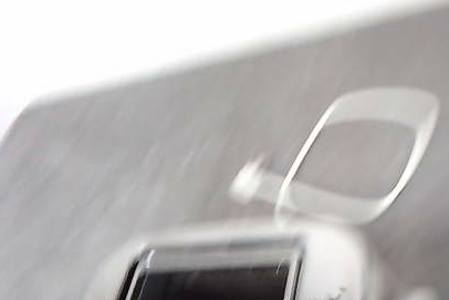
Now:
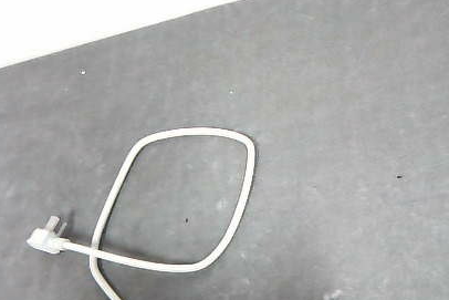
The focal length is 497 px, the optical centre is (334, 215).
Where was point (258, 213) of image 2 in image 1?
[430, 167]
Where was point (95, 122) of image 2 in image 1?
[296, 91]
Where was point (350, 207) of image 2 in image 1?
out of view
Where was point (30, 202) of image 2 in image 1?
[238, 149]
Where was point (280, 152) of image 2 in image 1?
out of view
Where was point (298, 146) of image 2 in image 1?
out of view
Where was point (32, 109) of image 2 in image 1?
[245, 80]
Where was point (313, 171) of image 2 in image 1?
out of view
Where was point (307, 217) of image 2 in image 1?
out of view
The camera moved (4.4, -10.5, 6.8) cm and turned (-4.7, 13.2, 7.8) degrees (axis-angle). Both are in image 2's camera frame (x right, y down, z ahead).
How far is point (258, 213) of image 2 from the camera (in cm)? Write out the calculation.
In image 1: (430, 167)
Lens distortion: small
Without the rotation = (430, 167) rotated by (4.7, -13.2, -7.8) degrees = (305, 122)
Shift in y = 122 - 213 = -91 px
Pixels from centre = 122 - 215 = -93 px
Depth = (focal length * move down - pixels from centre * move ahead) / shift = (497 * (-10.5) - (-93) * 6.8) / (-91) = (-5218.5 - (-632.4)) / (-91) = -4586.1 / (-91) = 50.4 cm
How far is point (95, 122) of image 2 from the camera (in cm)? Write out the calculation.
In image 1: (296, 91)
Lens distortion: small
Without the rotation = (296, 91) rotated by (4.7, -13.2, -7.8) degrees = (153, 54)
Shift in y = 54 - 122 = -68 px
Pixels from centre = 54 - 215 = -161 px
Depth = (focal length * move down - pixels from centre * move ahead) / shift = (497 * (-10.5) - (-161) * 6.8) / (-68) = (-5218.5 - (-1094.8)) / (-68) = -4123.7 / (-68) = 60.6 cm
